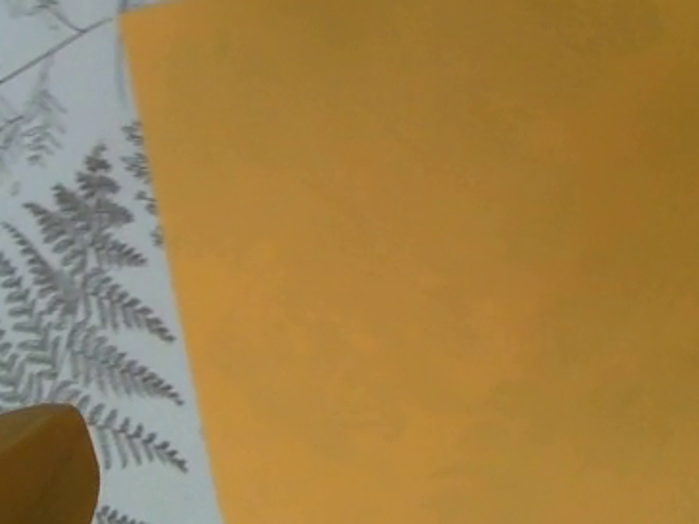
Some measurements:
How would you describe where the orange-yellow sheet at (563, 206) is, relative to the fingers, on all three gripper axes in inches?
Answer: right 1 inch, up 0 inches, forward 2 inches
